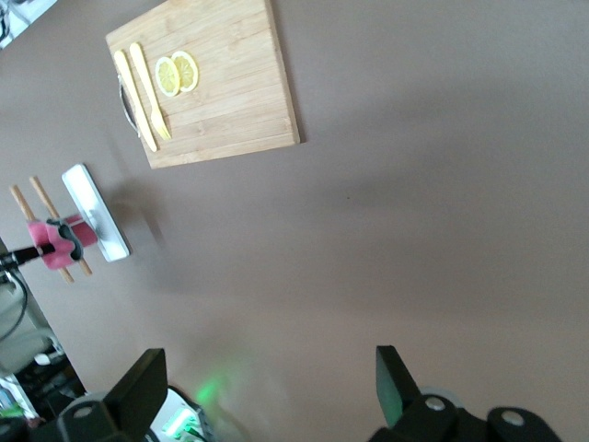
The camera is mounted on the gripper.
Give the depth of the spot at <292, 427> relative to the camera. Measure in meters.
Approximately 0.794 m
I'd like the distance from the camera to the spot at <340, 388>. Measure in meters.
Approximately 0.665 m
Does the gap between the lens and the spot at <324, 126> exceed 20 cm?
Yes
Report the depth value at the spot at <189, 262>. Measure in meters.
Approximately 0.748 m
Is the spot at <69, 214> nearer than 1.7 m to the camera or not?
Yes
